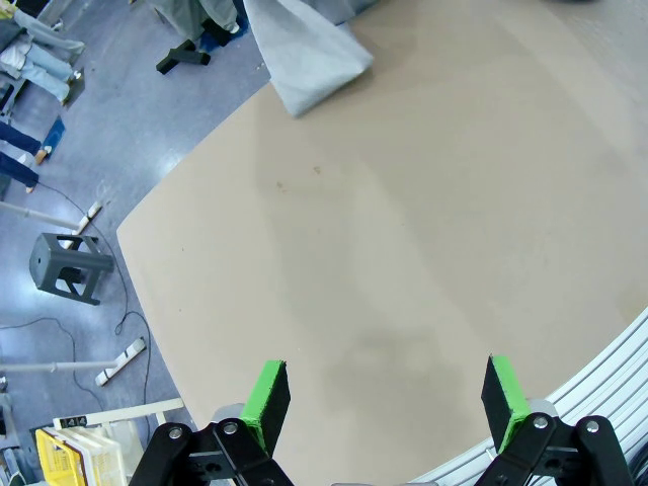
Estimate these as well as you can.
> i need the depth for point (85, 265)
1724 mm
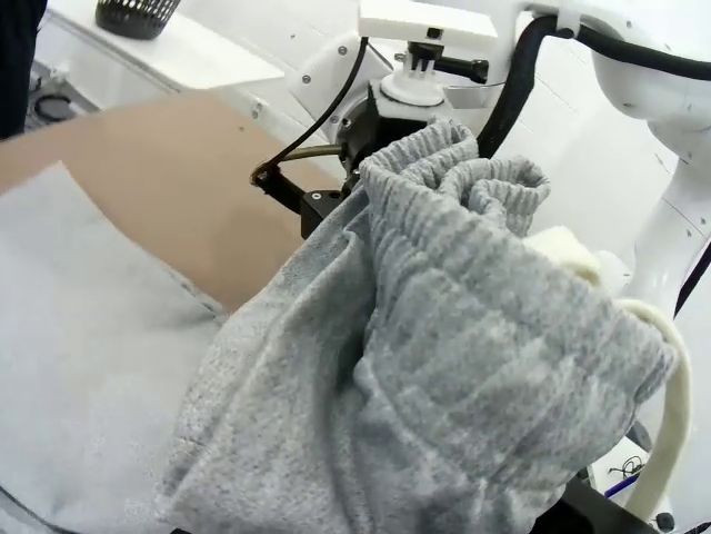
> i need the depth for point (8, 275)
237 mm
